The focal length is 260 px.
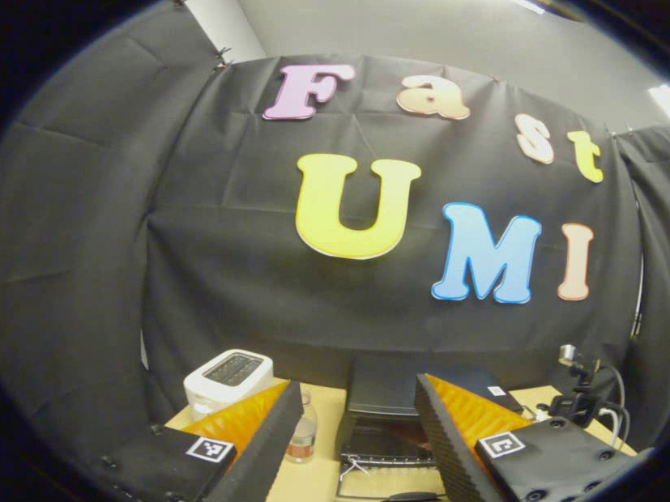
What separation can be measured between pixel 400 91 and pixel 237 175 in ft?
2.08

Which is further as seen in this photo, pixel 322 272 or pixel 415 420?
pixel 322 272

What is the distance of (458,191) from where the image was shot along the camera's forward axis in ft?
2.29

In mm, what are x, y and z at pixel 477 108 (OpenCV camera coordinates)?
(485, -584, 683)

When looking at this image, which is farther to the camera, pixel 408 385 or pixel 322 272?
pixel 322 272

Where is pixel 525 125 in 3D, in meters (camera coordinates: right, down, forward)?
(0.677, -0.546, 0.649)

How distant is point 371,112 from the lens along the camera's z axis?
73.2 cm

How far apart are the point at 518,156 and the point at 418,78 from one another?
480 mm

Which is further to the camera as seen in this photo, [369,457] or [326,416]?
[326,416]

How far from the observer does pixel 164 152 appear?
26.91 inches

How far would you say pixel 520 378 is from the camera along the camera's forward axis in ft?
2.16

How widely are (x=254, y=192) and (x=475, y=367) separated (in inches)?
32.97

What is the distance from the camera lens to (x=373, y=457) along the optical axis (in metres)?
0.36

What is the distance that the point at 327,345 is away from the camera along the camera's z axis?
28.49 inches

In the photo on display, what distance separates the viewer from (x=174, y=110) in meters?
0.66

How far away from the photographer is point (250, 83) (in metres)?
0.76

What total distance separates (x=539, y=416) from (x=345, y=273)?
0.80 m

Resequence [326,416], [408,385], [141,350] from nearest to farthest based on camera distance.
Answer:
[408,385], [326,416], [141,350]

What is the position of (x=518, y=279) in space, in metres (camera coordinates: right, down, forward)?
(0.576, 0.094, 0.668)

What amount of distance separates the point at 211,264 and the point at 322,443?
0.65 m

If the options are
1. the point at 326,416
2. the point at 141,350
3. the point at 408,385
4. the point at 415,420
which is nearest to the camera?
the point at 415,420

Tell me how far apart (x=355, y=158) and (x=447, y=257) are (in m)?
0.43

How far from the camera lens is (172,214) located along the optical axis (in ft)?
2.42
